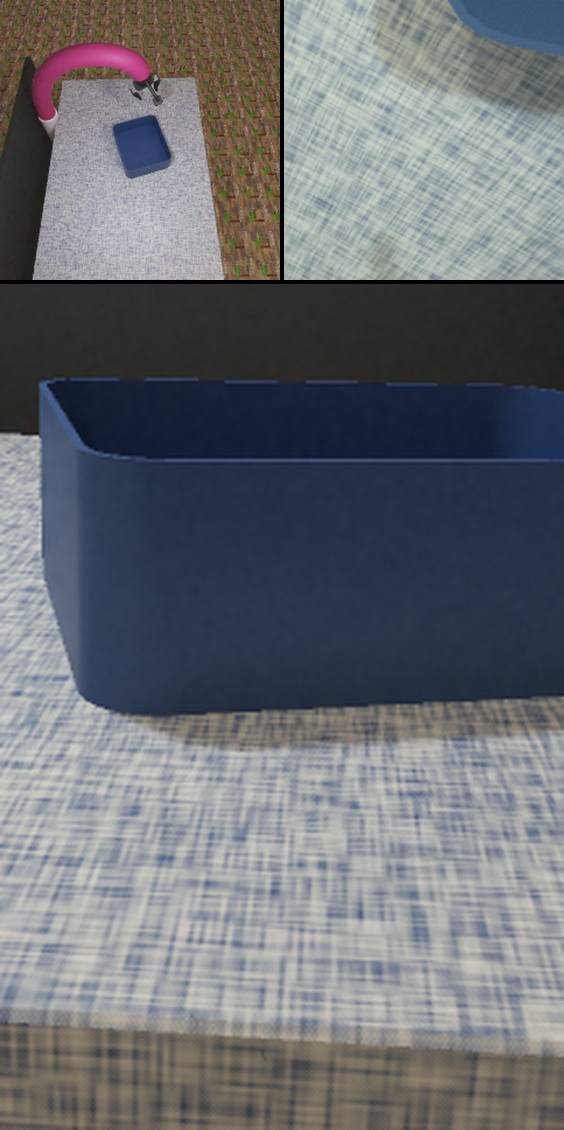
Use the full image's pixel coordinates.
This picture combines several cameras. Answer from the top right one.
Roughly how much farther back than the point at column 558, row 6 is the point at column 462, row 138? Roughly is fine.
approximately 5 cm
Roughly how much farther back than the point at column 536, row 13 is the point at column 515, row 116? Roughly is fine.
approximately 7 cm
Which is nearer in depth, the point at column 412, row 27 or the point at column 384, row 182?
the point at column 412, row 27
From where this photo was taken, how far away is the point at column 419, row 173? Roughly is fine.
approximately 27 cm
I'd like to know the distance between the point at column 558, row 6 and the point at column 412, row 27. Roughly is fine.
approximately 7 cm
